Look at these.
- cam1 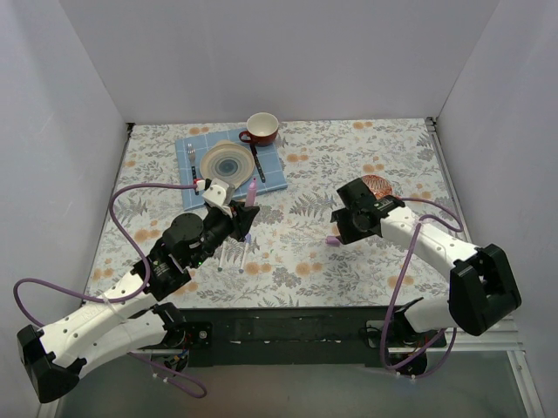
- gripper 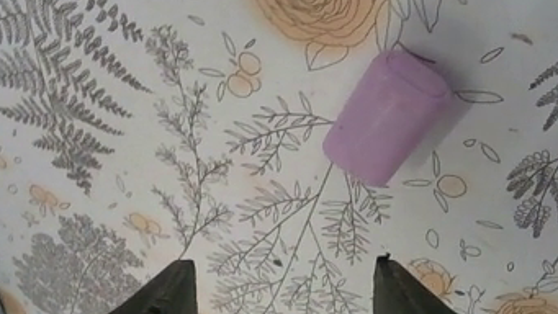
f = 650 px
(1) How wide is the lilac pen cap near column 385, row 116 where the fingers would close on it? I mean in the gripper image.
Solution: About 2.4 centimeters.
